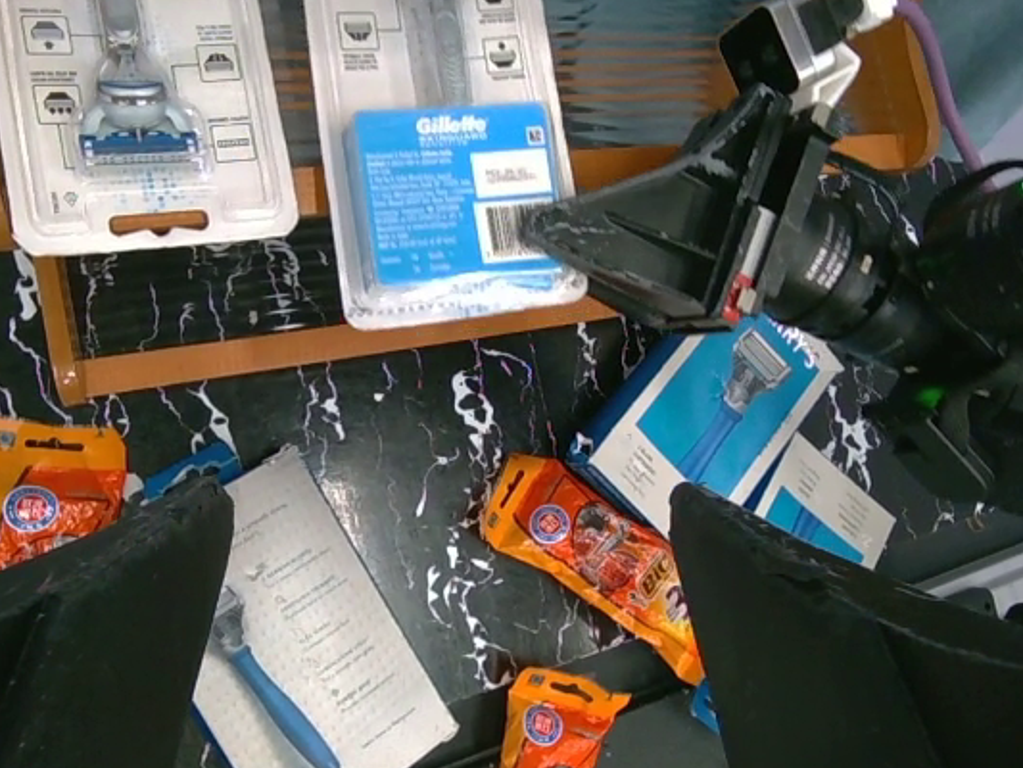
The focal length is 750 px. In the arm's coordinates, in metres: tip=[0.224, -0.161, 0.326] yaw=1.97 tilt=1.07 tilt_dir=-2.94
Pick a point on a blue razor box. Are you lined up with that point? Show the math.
Blue razor box: pixel (448, 181)
Going straight down, the gripper lands at: (284, 517)
Error right in the image ~ 0.038 m
Error up in the image ~ 0.128 m
Image right, in the arm's axes = (cos(yaw), sin(yaw)) = (cos(1.97), sin(1.97)) = (-0.389, 0.921)
Image up, in the arm's axes = (-sin(yaw), cos(yaw)) = (-0.921, -0.389)
Move = error right * image right + error up * image up = 0.038 * (-0.389, 0.921) + 0.128 * (-0.921, -0.389) = (-0.133, -0.015) m
Target = tip + move = (0.224, -0.161) + (-0.133, -0.015) = (0.091, -0.176) m
Distance to move = sqrt((-0.133)**2 + (-0.015)**2) = 0.134 m
Lined up (within 0.02 m)? 0.134 >= 0.02, so no
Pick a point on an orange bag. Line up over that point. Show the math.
Orange bag: pixel (546, 519)
Going straight down, the gripper lands at: (284, 517)
Error right in the image ~ 0.164 m
Error up in the image ~ 0.001 m
Image right, in the arm's axes = (cos(yaw), sin(yaw)) = (cos(1.97), sin(1.97)) = (-0.389, 0.921)
Image up, in the arm's axes = (-sin(yaw), cos(yaw)) = (-0.921, -0.389)
Move = error right * image right + error up * image up = 0.164 * (-0.389, 0.921) + 0.001 * (-0.921, -0.389) = (-0.065, 0.151) m
Target = tip + move = (0.224, -0.161) + (-0.065, 0.151) = (0.159, -0.010) m
Distance to move = sqrt((-0.065)**2 + 0.151**2) = 0.164 m
Lined up to begin with (within 0.02 m)? 0.164 >= 0.02, so no
